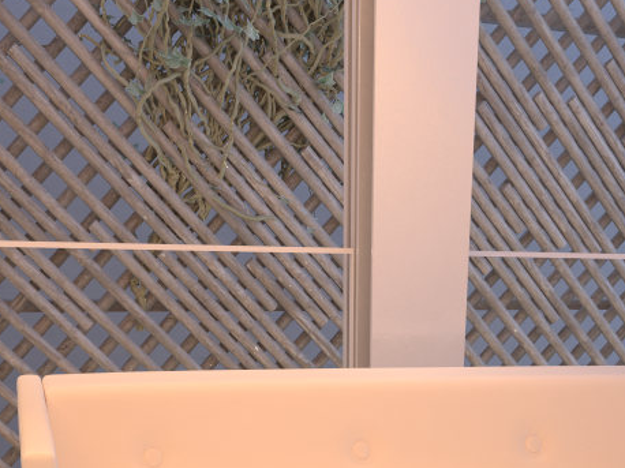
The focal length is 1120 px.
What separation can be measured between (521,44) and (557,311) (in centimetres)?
74

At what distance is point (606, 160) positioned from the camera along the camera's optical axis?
371 centimetres

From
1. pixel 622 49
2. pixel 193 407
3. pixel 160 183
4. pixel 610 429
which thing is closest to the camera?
pixel 193 407

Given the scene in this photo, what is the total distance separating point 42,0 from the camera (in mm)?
3149

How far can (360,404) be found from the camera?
4.43ft

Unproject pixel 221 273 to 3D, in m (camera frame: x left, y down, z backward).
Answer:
(0.25, 0.11, -3.29)

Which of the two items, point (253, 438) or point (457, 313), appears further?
point (457, 313)

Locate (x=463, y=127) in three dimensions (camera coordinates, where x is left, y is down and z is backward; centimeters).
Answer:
(-22, -14, -178)

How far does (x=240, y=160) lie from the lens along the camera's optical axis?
3310mm

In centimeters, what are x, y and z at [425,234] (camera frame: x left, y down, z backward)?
(-16, 0, -176)

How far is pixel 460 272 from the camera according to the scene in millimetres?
1778

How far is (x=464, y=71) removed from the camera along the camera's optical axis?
1774mm

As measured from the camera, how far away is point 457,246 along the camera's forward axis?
5.83 feet

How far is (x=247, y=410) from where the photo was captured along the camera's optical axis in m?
1.32

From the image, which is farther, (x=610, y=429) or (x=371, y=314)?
(x=371, y=314)

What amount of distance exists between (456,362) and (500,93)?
6.27 ft

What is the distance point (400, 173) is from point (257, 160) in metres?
1.60

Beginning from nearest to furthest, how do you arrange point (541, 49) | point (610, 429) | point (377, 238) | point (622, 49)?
point (610, 429) < point (377, 238) < point (622, 49) < point (541, 49)

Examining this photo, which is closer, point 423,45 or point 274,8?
point 423,45

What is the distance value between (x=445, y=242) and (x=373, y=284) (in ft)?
0.41

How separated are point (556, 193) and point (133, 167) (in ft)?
4.11

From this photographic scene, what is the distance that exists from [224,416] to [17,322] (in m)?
1.91

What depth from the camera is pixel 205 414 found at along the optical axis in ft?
4.29
